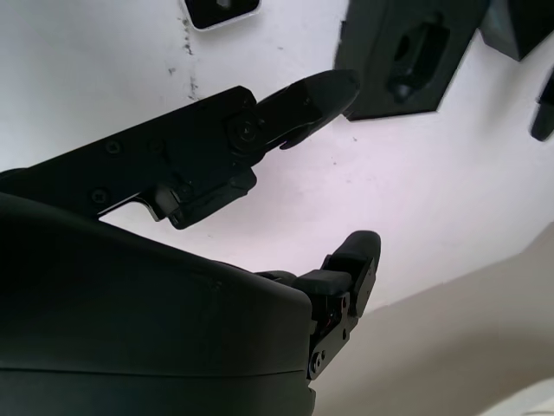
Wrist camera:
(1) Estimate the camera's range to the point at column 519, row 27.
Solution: 0.248 m
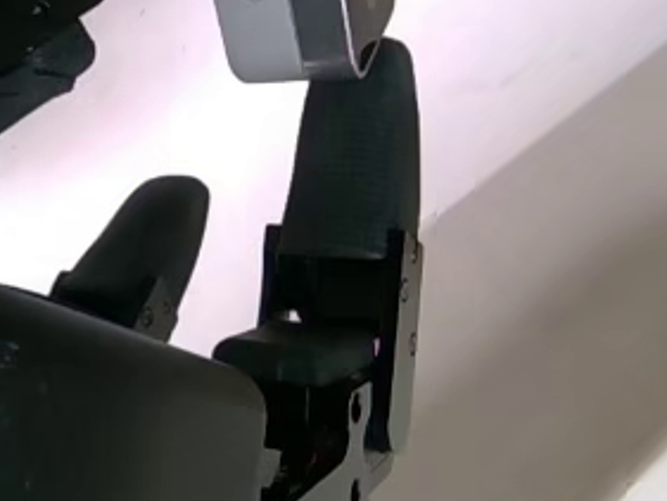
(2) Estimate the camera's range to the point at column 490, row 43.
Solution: 0.560 m
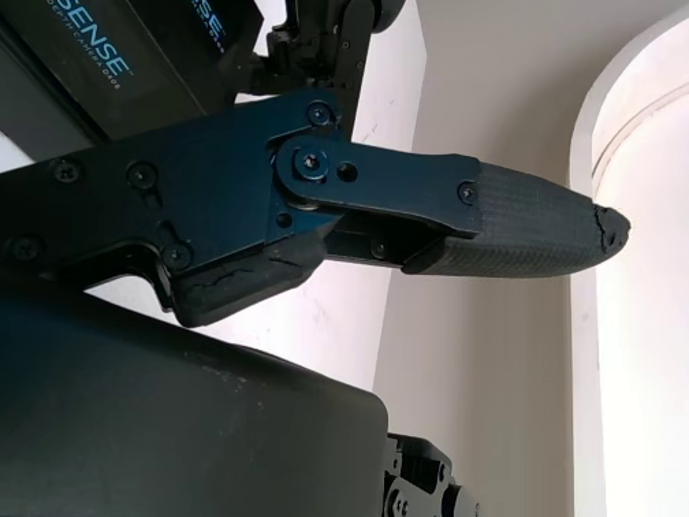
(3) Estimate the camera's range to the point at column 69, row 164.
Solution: 0.076 m
